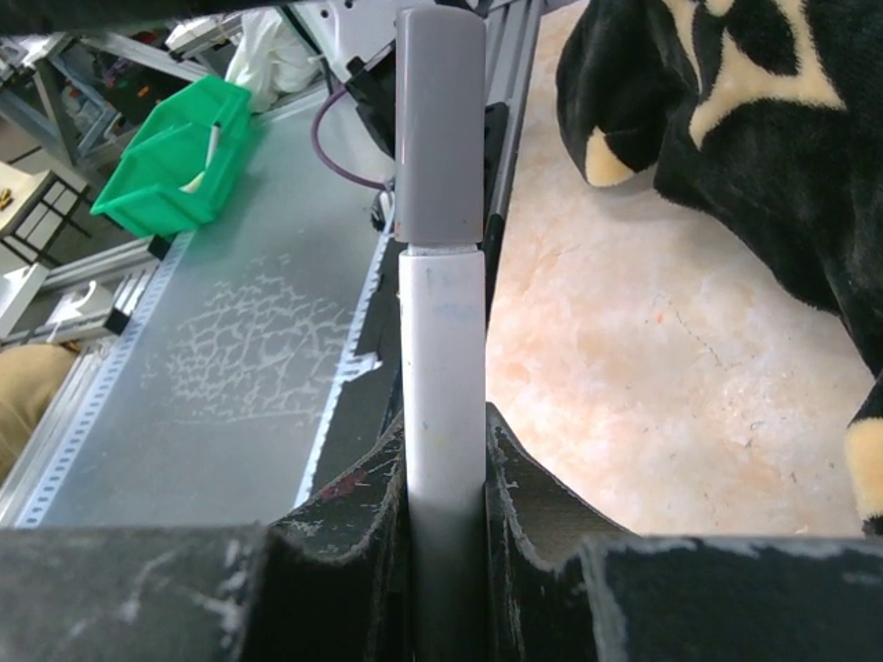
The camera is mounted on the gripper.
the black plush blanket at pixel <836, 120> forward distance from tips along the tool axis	136 mm
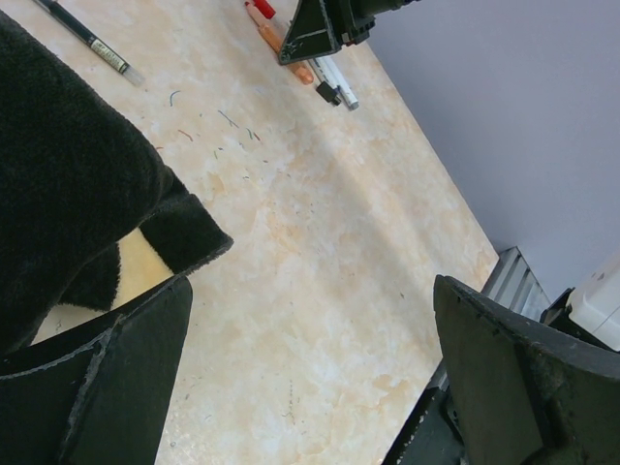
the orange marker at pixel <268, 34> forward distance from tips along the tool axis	408 mm
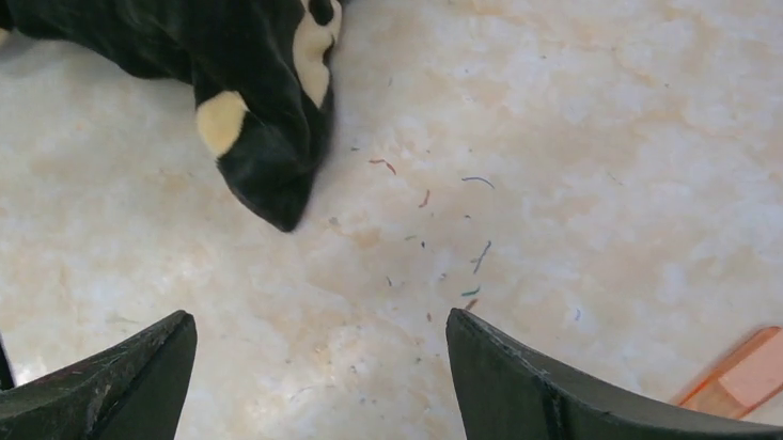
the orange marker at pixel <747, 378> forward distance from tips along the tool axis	28 mm
